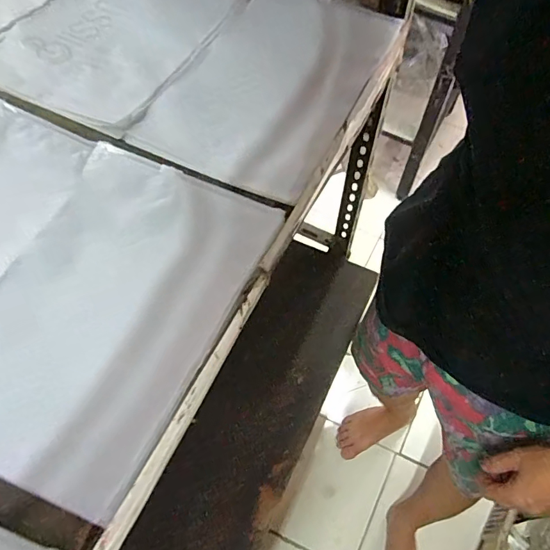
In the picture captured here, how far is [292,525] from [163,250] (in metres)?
0.929

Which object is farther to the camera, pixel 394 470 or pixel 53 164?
pixel 394 470

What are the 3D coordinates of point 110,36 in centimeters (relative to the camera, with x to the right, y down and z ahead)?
(-16.7, -24.3, 51.7)

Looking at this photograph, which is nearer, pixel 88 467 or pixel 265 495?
pixel 88 467

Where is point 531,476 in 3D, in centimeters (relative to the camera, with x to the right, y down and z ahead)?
(29.2, 22.9, 45.5)

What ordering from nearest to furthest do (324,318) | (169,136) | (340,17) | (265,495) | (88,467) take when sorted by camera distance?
(88,467) → (169,136) → (340,17) → (265,495) → (324,318)

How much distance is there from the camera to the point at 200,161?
427mm

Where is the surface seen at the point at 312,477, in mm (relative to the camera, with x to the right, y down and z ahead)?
(98, 529, 1090)

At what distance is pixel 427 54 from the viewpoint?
147.8 centimetres

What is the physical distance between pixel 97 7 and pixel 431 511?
0.944 m

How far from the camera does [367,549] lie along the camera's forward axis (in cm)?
96.7

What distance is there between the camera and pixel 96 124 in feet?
1.440

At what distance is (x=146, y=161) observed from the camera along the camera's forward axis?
39.3 centimetres

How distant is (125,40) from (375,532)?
106.0 cm

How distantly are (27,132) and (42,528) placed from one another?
322 millimetres

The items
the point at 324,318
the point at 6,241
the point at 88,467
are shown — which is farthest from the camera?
the point at 324,318

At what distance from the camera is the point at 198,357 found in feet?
1.032

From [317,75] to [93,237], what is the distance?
273 millimetres

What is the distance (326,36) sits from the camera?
19.48 inches

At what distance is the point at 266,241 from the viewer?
36.2 cm

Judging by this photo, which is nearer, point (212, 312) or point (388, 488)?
point (212, 312)

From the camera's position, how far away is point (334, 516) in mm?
1028

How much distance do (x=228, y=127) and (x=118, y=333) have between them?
0.228 metres
